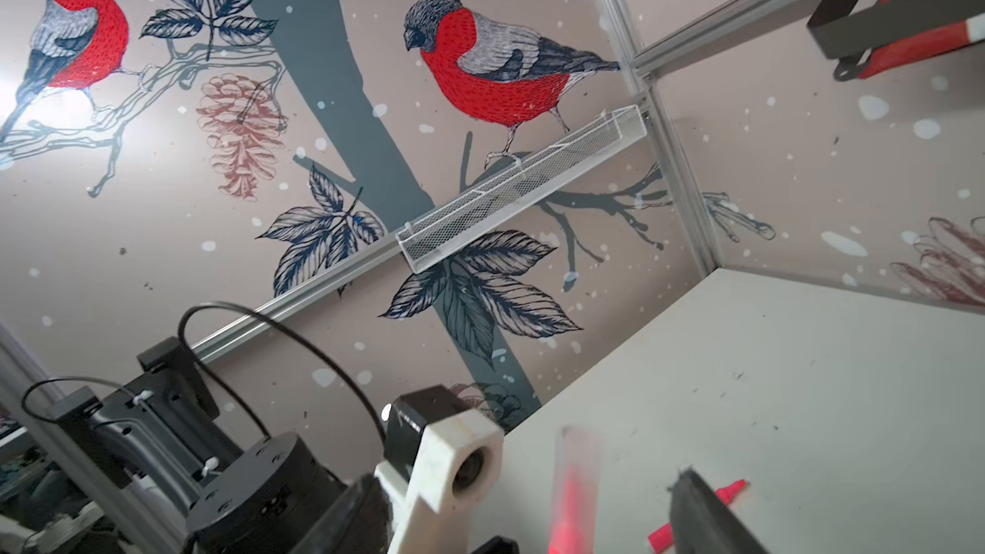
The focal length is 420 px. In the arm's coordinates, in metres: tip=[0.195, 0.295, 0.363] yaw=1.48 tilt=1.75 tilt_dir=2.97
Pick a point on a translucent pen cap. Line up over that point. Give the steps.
Translucent pen cap: pixel (576, 479)
Where the gripper would land: below the image
Offset right in the image ~ 0.004 m
Offset up in the image ~ 0.035 m
Image right, in the arm's axes = (cos(yaw), sin(yaw)) = (cos(1.48), sin(1.48)) = (0.091, 0.996)
Image up, in the arm's axes = (-sin(yaw), cos(yaw)) = (-0.996, 0.091)
Move = offset right * image right + offset up * image up = 0.004 * (0.091, 0.996) + 0.035 * (-0.996, 0.091) = (-0.034, 0.007) m
New position = tip + move = (0.195, 0.295) + (-0.034, 0.007) = (0.161, 0.302) m
Distance to move = sqrt((-0.034)**2 + 0.007**2) = 0.035 m
Lined up to begin with (within 0.02 m)? 0.035 >= 0.02, so no
